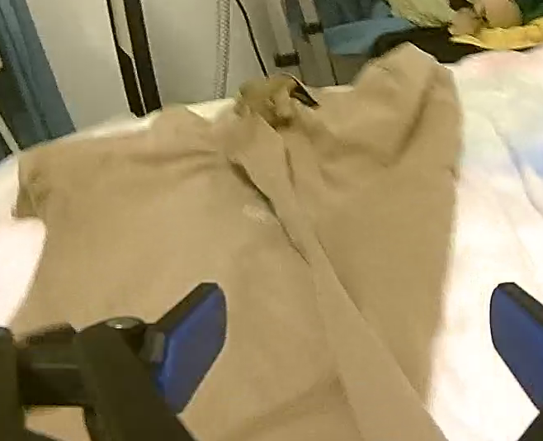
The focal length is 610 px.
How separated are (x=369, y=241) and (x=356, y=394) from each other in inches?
5.33

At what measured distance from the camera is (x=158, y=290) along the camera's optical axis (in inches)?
17.72

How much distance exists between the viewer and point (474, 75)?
61.7 cm

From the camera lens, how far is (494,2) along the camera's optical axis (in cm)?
112.0

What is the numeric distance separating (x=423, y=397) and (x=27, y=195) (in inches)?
18.24

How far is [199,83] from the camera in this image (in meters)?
1.850

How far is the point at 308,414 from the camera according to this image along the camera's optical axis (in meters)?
0.319

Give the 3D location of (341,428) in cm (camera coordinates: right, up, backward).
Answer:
(3.3, -10.8, -30.4)

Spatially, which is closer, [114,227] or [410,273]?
[410,273]

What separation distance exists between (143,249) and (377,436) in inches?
10.52

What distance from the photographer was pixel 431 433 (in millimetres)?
280

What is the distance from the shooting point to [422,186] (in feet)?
1.494

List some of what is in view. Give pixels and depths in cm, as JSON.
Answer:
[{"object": "shirt", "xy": [266, 232], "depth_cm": 46.4}]

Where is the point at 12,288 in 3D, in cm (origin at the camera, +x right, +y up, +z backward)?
(-23.2, -6.5, -51.4)

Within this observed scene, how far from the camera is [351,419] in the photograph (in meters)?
0.307

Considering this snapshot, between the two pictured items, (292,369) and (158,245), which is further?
(158,245)

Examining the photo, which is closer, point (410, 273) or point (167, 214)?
point (410, 273)

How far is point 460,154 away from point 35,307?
37.5cm
